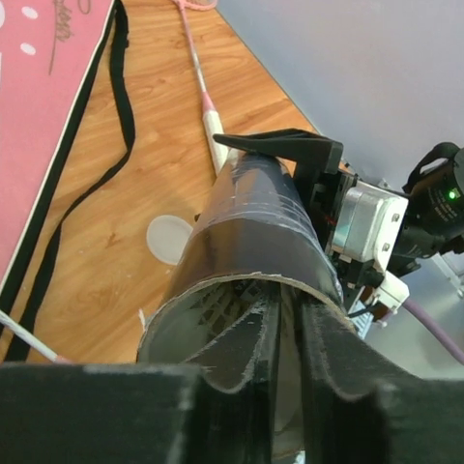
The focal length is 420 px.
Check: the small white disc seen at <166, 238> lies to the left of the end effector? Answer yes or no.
yes
